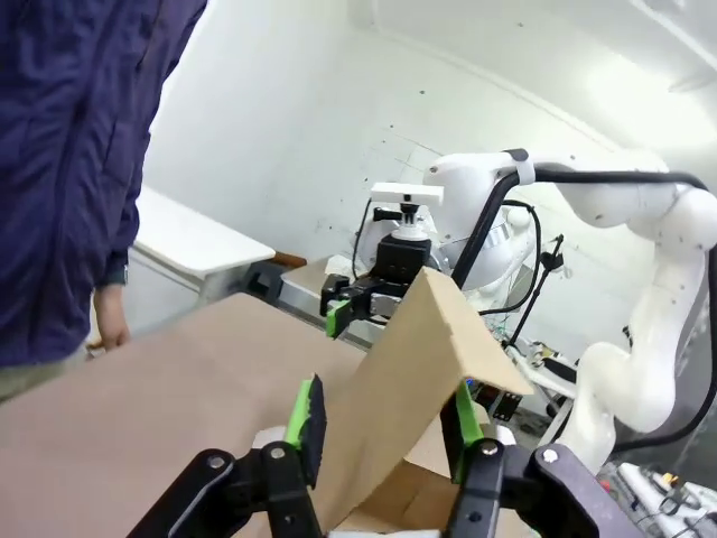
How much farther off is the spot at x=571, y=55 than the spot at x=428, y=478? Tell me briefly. Estimated 1.74 meters.
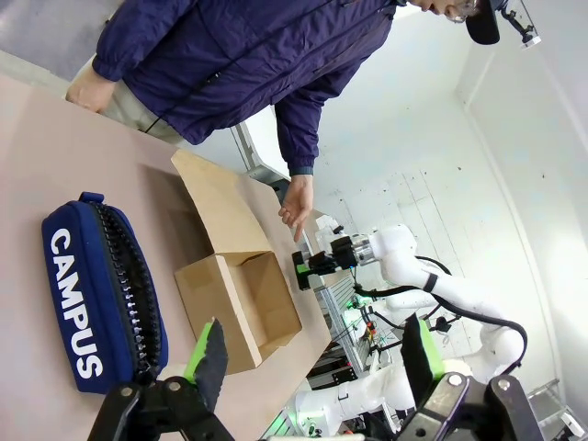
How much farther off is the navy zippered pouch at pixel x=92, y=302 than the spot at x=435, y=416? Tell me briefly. Estimated 0.19 meters.
